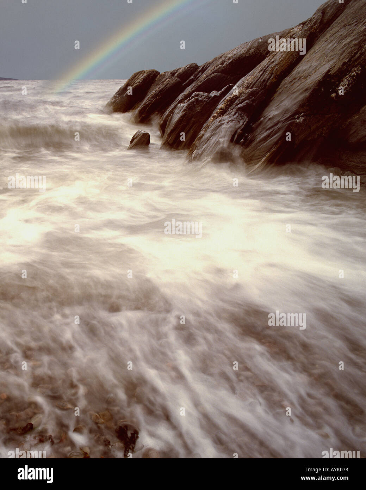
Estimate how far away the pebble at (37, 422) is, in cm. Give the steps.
Edges: (36, 414), (36, 428)
Real size ≈ 7.8 cm
Size in the image = 428 - 414 = 14 px
Focal length ≈ 320 px
Distance from the camera = focal length * real size / size in the image = 320 * 7.8 / 14 = 178.3 cm
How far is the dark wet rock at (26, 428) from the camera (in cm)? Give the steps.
Edges: (18, 433), (33, 424)
Real size ≈ 9.8 cm
Size in the image = sqrt((33 - 18)^2 + (433 - 424)^2) = 17 px
Distance from the camera = focal length * real size / size in the image = 320 * 9.8 / 17 = 184.5 cm
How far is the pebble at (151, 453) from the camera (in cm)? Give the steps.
Edges: (141, 456), (160, 456)
Real size ≈ 10.2 cm
Size in the image = 160 - 141 = 19 px
Distance from the camera = focal length * real size / size in the image = 320 * 10.2 / 19 = 171.8 cm
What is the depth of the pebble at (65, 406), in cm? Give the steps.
Edges: (56, 405), (72, 406)
Real size ≈ 9.7 cm
Size in the image = sqrt((72 - 56)^2 + (406 - 405)^2) = 16 px
Distance from the camera = focal length * real size / size in the image = 320 * 9.7 / 16 = 194.0 cm
